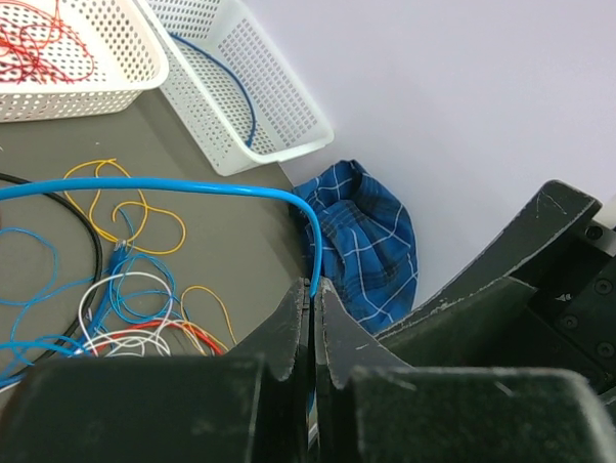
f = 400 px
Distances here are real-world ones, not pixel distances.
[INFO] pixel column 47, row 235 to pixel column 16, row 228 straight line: 2.8 centimetres
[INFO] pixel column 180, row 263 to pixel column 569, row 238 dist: 46.1 centimetres
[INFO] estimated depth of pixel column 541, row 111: 57.8 centimetres
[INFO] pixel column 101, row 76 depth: 58.0 centimetres
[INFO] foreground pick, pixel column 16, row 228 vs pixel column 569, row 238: pixel column 569, row 238
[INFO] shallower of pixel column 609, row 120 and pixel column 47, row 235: pixel column 47, row 235
